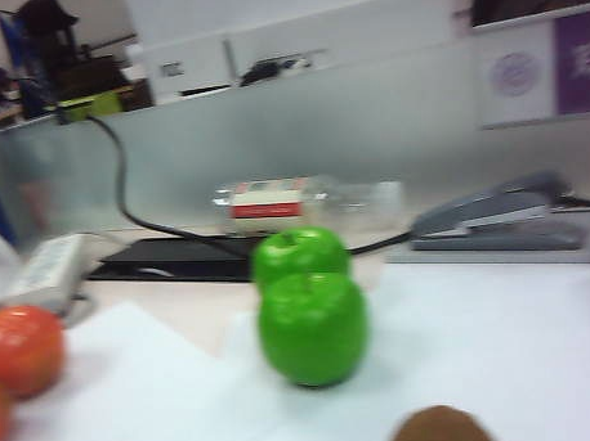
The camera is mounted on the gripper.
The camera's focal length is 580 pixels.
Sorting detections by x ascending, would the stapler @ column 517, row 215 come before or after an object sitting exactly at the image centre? after
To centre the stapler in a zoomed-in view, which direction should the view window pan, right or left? right
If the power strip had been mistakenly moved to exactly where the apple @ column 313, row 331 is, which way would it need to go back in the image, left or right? left
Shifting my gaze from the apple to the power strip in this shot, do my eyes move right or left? left
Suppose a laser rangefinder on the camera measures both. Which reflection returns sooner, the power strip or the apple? the apple
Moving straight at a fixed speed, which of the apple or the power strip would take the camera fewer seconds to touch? the apple
